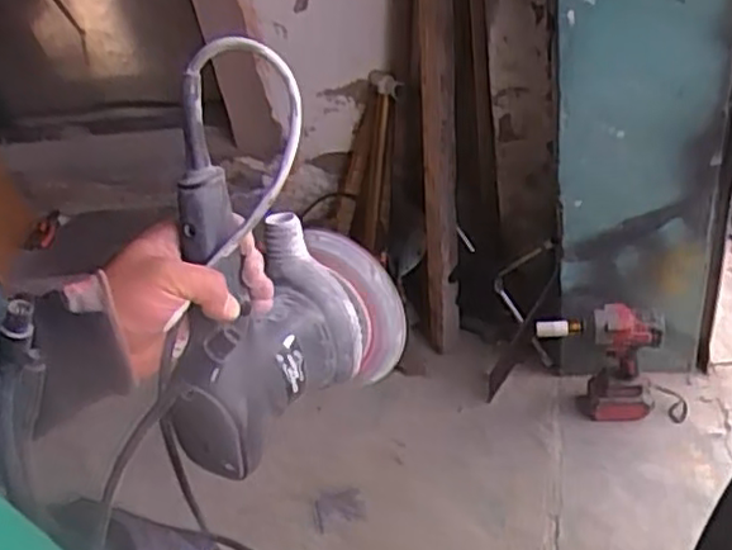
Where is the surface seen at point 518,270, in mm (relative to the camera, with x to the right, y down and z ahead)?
(331, -10, 1750)

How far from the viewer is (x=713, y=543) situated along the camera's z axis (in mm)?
764

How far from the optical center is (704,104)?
4.344 ft

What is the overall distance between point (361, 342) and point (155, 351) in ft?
0.61

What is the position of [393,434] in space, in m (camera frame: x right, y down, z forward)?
(0.059, 0.342, 1.749)

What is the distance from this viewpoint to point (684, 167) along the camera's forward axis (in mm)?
1409

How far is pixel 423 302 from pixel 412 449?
0.37m

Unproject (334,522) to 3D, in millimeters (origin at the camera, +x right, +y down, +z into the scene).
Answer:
(-63, 502, 1656)

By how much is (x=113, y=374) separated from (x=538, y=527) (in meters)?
1.18

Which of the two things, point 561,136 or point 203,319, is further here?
point 561,136

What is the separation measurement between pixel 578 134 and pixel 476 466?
0.71m

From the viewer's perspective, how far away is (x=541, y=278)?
5.650 ft

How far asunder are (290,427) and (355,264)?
3.982 feet

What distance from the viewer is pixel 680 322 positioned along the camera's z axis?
5.230ft

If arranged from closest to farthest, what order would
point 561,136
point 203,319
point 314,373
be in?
point 203,319, point 314,373, point 561,136

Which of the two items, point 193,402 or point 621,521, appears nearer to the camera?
point 193,402

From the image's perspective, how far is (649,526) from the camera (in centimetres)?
144.3

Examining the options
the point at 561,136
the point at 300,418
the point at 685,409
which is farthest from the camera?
the point at 300,418

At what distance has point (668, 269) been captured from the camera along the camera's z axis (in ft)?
5.03

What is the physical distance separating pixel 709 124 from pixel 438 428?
0.82 meters

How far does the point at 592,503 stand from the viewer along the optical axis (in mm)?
1524

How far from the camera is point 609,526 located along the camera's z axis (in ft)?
4.85

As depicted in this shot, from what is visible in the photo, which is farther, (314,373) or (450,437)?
(450,437)
